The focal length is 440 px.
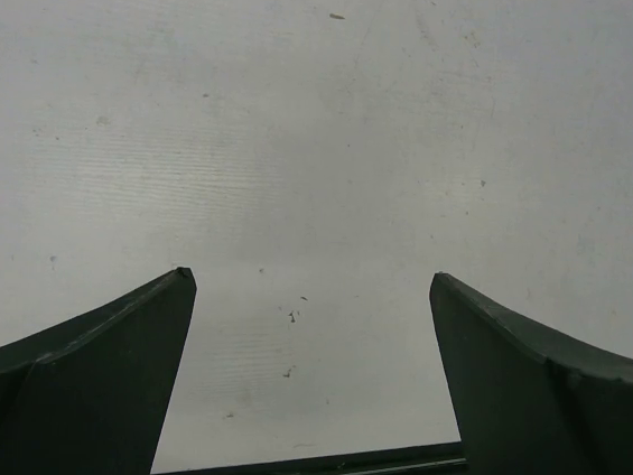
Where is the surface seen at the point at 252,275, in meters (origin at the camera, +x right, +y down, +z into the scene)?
(-0.046, 0.027, 0.322)

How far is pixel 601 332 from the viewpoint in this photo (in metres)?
0.410

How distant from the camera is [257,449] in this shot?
32.3cm

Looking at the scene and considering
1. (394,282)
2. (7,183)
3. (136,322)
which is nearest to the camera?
(136,322)

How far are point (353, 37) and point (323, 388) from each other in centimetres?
27.4

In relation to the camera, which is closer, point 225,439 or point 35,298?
point 35,298

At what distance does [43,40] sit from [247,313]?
0.744 ft

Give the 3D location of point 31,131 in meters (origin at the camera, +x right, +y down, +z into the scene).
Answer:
(-0.184, -0.069, 0.284)

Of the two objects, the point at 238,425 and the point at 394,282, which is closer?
the point at 238,425

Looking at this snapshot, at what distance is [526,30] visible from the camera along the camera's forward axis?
39.0 cm

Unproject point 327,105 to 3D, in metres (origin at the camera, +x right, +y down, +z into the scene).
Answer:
(0.009, -0.102, 0.338)

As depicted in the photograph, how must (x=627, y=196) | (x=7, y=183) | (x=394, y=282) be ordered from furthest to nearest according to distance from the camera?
(x=627, y=196), (x=394, y=282), (x=7, y=183)

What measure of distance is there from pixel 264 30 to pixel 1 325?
26.8 cm

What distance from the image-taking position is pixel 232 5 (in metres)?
0.319

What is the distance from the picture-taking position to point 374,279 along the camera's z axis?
0.348 m

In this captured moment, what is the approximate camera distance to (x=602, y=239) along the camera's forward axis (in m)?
0.411

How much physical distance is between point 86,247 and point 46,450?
0.803 feet

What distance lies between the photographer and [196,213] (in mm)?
312

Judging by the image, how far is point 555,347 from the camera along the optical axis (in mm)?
83

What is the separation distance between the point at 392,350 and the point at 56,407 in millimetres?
301

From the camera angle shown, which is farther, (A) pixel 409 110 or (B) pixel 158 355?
(A) pixel 409 110

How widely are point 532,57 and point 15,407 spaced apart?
447mm

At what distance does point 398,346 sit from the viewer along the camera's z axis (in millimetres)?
353
